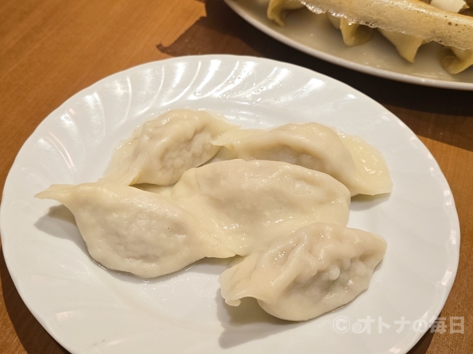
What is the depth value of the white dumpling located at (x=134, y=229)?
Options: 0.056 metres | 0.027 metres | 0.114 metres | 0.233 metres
0.233 metres
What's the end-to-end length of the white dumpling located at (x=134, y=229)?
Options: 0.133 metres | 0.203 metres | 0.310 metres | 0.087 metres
0.087 metres
